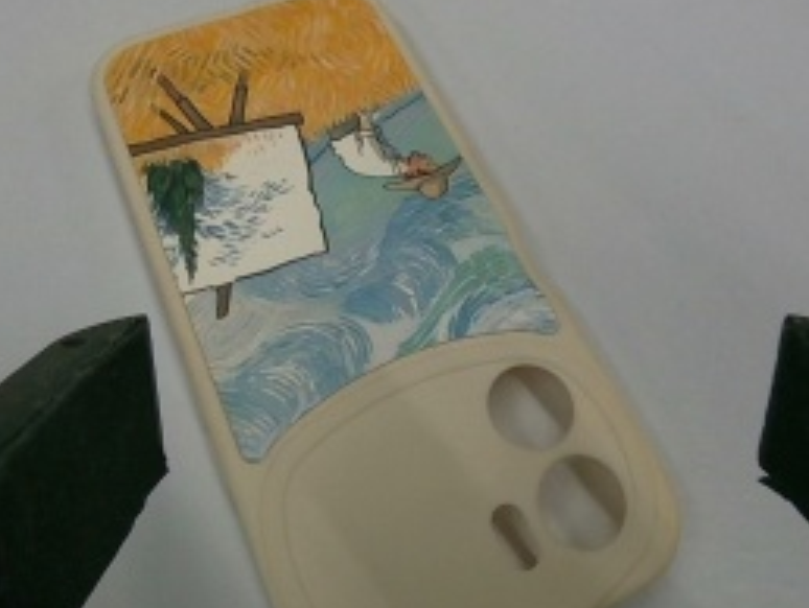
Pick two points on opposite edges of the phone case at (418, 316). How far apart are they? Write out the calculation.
True span ~ 7.9 cm
Edges: (197, 398), (541, 272)
Span in pixels = sqrt((541 - 197)**2 + (398 - 272)**2) = 366 px
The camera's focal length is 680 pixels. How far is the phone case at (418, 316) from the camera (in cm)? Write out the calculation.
Depth = focal length * true span / span in pixels = 680 * 7.9 / 366 = 14.7 cm
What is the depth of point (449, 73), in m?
0.191
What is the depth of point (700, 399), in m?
0.156
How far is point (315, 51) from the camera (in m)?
0.176
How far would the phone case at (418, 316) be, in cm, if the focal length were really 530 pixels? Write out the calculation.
Depth = focal length * true span / span in pixels = 530 * 7.9 / 366 = 11.4 cm
